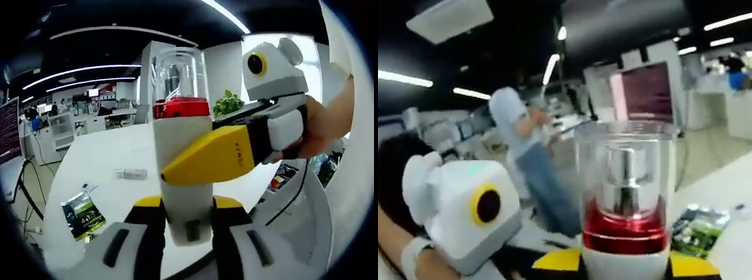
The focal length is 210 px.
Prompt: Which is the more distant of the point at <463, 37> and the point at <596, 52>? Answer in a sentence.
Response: Seen from the camera, of the point at <463, 37> and the point at <596, 52> the further one is the point at <463, 37>.

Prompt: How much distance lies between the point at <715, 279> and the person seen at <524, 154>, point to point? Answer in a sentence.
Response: The real-world distance between the point at <715, 279> and the person seen at <524, 154> is approximately 50.7 in.

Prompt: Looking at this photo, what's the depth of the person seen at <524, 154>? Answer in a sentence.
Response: From the viewpoint of this photo, the person seen at <524, 154> is 51.4 in away.

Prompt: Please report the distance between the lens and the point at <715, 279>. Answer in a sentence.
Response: The distance from the camera to the point at <715, 279> is 2.2 in.

